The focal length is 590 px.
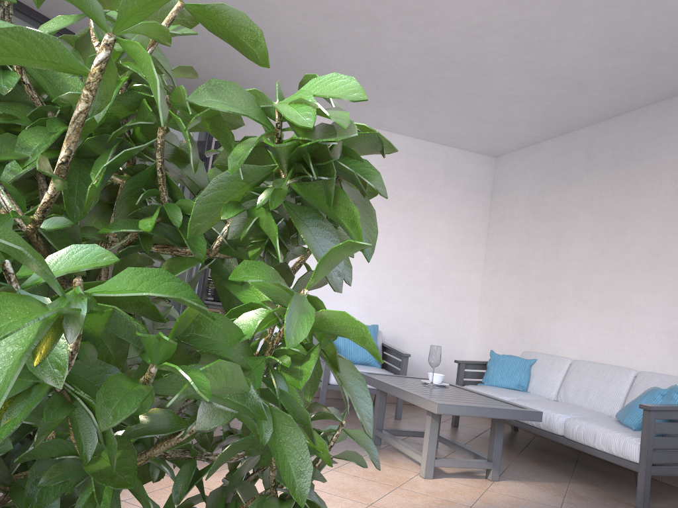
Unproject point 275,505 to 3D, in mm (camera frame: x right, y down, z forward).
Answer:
(-41, 161, 377)

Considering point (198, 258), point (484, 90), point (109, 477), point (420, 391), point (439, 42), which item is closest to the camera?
point (109, 477)

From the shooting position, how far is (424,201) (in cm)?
650

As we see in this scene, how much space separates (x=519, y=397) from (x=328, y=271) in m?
4.89

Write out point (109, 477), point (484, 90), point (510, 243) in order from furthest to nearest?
point (510, 243), point (484, 90), point (109, 477)

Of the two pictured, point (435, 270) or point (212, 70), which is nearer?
point (212, 70)

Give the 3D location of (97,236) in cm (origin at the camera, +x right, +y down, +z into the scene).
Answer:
(-15, -1, 35)

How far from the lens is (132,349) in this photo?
1.15ft

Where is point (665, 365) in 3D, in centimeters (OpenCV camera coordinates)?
(239, 82, 429)

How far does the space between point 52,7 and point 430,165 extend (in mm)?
3914

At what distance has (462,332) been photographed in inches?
259

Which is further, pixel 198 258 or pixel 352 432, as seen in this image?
pixel 352 432

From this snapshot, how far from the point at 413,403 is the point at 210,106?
340 centimetres

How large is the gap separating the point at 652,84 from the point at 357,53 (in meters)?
2.24

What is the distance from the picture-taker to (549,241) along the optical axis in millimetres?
5712

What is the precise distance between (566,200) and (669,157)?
44.5 inches

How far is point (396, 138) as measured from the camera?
21.1 ft

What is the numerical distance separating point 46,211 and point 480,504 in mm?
3222

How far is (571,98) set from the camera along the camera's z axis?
16.0 feet

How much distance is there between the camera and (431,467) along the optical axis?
3.45 metres

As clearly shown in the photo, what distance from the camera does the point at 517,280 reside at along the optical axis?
610 centimetres

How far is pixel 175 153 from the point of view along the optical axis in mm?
360

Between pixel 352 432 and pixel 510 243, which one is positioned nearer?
pixel 352 432
